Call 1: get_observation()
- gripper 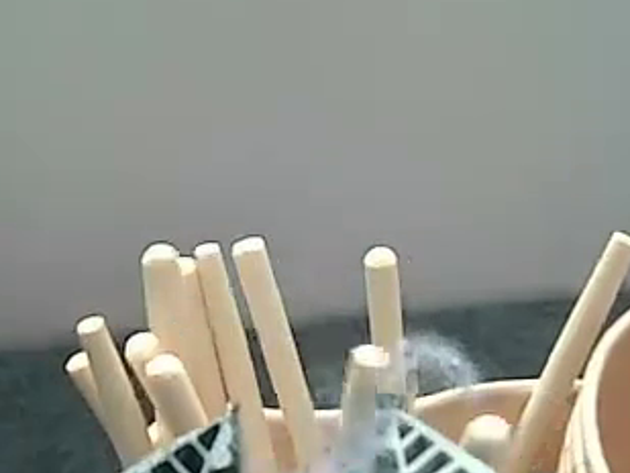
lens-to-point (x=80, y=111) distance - 331 mm.
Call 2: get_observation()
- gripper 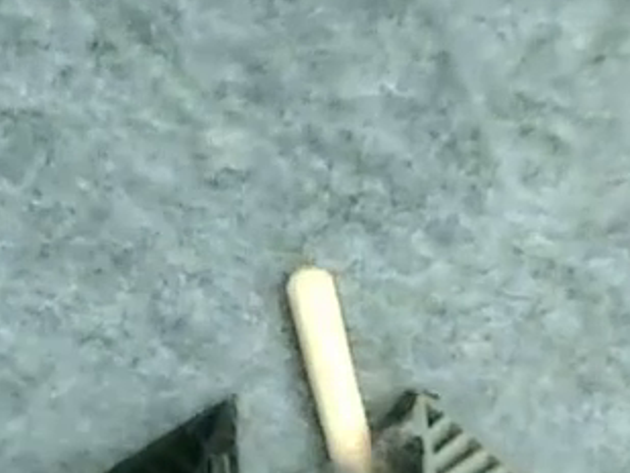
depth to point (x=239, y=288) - 112 mm.
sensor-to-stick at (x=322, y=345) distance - 112 mm.
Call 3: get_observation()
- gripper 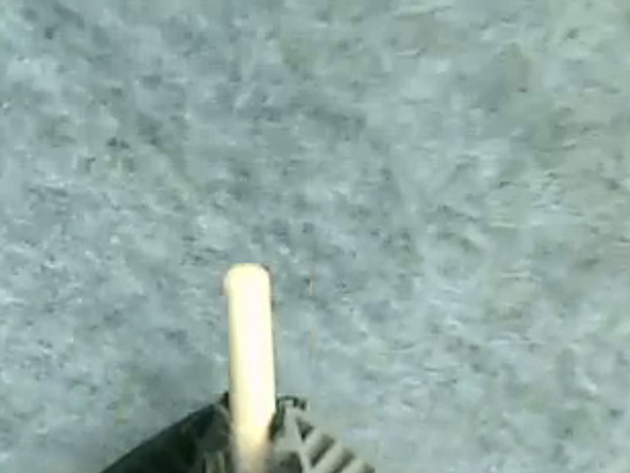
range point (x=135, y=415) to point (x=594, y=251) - 72 mm.
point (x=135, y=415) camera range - 139 mm.
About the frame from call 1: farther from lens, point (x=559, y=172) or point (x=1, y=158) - Point (x=559, y=172).
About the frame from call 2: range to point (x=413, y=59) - 102 mm.
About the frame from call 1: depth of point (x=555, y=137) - 383 mm.
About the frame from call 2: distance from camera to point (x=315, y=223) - 109 mm.
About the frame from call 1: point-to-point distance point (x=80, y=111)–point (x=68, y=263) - 70 mm.
